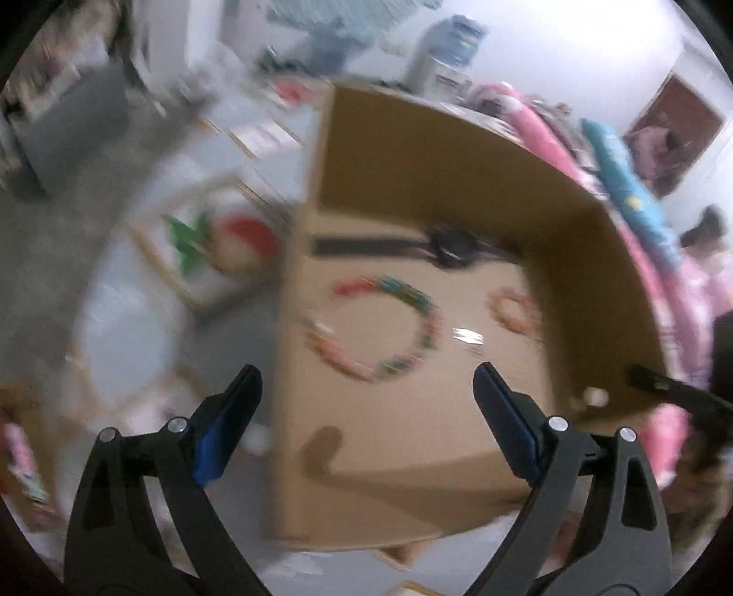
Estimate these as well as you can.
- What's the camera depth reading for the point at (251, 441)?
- About 144 millimeters.
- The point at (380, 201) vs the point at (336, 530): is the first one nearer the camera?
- no
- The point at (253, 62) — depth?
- About 1270 millimeters from the camera.
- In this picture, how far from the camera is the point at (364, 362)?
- Roughly 189 millimeters from the viewpoint.
